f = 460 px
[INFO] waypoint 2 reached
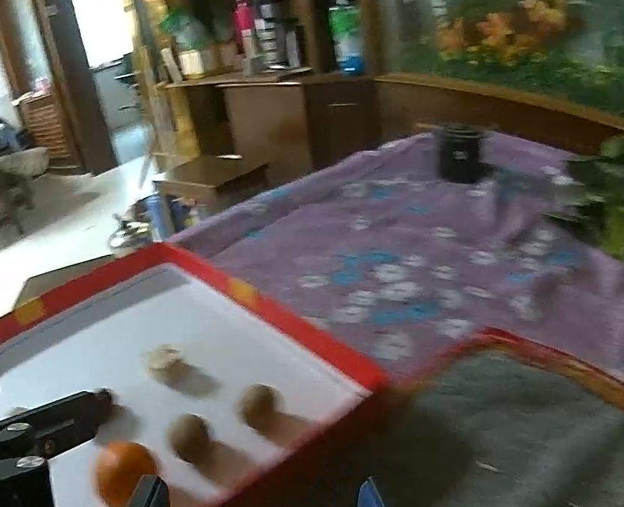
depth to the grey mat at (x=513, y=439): 215 millimeters
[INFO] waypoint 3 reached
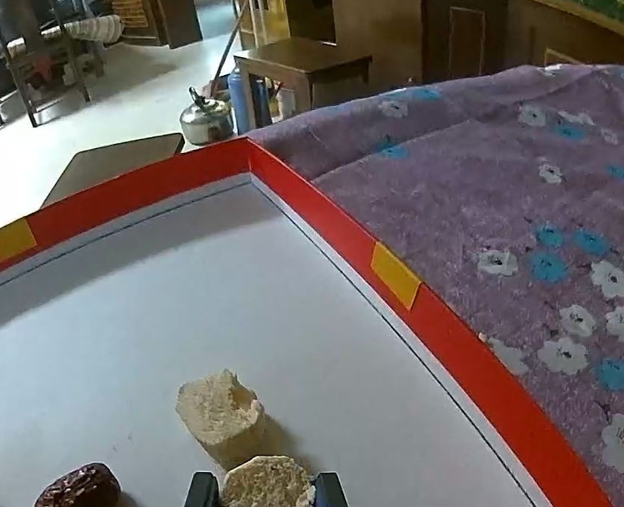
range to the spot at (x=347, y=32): 1535 millimeters
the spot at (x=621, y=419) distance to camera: 141 millimeters
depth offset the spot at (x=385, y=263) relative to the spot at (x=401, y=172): -95 millimeters
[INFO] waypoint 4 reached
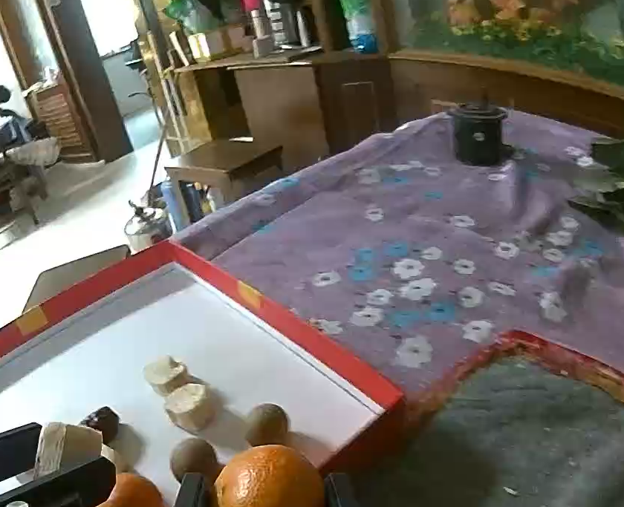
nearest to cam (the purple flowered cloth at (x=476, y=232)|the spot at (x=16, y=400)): the spot at (x=16, y=400)
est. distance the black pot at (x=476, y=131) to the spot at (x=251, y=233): 280 millimeters
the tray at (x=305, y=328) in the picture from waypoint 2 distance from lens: 272 millimeters
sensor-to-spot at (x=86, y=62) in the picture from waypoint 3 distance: 2915 millimeters
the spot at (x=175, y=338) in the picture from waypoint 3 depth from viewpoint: 166 millimeters
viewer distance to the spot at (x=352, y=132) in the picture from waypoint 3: 285 millimeters
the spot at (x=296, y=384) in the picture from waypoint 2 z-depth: 260 millimeters
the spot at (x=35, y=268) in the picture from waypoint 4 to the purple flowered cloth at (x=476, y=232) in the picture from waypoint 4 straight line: 2404 millimeters
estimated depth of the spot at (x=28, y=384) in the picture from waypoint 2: 272 millimeters
